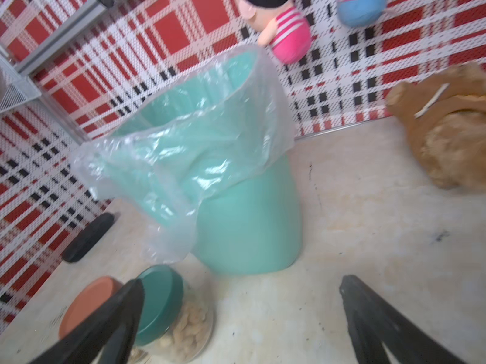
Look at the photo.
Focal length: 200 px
Operator: At what distance from the camera does the teal bin seen at <194, 160> appear?
Robot: About 17.8 centimeters
Operator: sideways offset the red lid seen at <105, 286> vs gripper
Robot: 19.5 centimeters to the left
Operator: left or right for the jar seen at <176, 322>
Robot: Left
Operator: Along the approach direction, how far must the gripper still advance to reach the jar seen at <176, 322>?
Robot: About 8.4 centimeters
Operator: Homework: given the wrist camera view, must the robot's hand move up or down to point directly at the teal bin seen at <194, 160>?
Robot: Up
